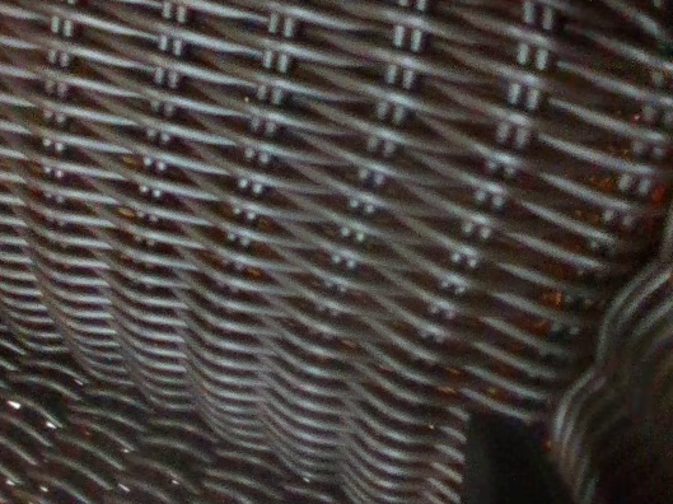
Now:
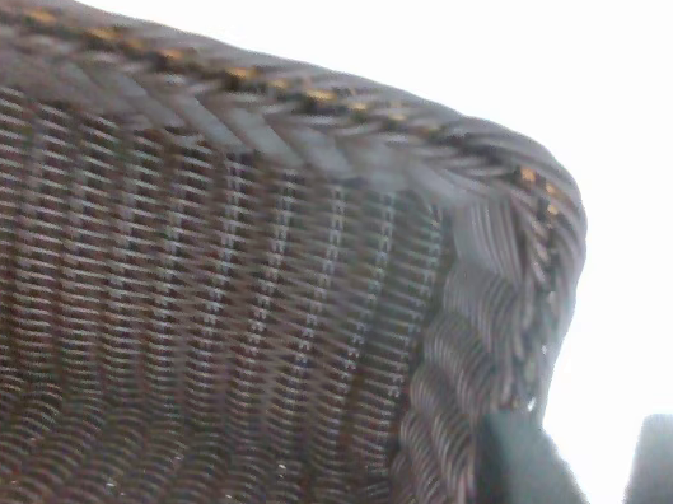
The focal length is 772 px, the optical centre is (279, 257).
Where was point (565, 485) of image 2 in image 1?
on the gripper
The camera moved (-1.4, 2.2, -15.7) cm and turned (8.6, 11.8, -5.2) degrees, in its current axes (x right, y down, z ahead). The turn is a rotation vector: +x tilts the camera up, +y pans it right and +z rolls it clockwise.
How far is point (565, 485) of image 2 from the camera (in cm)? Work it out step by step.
Same point in image 1: it moves with the camera, so can't triangulate
Estimated depth ≈ 10.0 cm
